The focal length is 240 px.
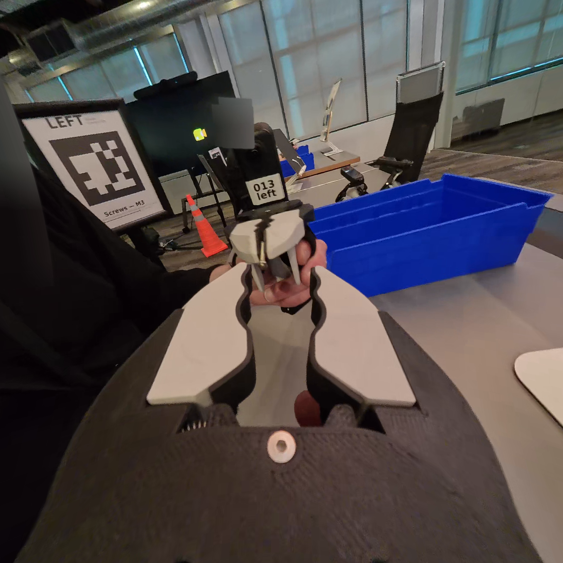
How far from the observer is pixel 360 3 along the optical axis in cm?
372.5

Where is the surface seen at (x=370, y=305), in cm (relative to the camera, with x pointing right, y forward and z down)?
(3.7, 9.7, 1.0)

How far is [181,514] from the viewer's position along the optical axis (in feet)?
0.135

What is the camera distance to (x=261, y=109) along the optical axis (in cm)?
440.2

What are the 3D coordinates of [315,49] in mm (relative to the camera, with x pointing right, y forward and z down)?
(578, 3999, -3925)

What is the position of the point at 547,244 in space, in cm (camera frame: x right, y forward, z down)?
(42.4, 37.6, -6.0)

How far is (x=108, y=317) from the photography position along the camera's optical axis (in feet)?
0.962

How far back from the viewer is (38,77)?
3819mm

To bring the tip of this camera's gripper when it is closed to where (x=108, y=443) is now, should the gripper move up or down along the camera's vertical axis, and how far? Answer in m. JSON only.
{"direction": "down", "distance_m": 0.044}

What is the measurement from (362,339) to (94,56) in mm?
6035

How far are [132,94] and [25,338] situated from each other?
5689 millimetres

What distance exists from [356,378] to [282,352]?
269 millimetres

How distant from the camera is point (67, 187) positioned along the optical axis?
576 mm

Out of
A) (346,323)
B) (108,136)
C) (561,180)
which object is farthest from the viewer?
(561,180)

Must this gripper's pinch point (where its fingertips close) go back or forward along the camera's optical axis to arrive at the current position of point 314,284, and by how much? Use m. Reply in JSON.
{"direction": "back", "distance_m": 0.027}

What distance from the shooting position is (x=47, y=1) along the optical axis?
2.986 meters

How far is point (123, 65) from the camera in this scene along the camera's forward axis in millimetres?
3945

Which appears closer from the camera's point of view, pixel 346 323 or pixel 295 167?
pixel 346 323

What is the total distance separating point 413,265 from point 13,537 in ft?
1.558

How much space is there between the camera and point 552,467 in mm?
172

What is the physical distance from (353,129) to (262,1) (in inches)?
93.57

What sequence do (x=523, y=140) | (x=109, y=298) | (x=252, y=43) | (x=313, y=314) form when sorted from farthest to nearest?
(x=252, y=43)
(x=523, y=140)
(x=109, y=298)
(x=313, y=314)

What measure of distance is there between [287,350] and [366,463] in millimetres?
287

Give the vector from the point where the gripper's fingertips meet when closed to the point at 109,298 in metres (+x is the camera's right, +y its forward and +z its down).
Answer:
(-0.221, 0.158, 0.029)

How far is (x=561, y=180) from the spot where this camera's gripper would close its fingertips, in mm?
3423

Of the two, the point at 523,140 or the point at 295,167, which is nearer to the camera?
the point at 295,167

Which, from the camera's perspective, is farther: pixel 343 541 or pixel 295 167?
pixel 295 167
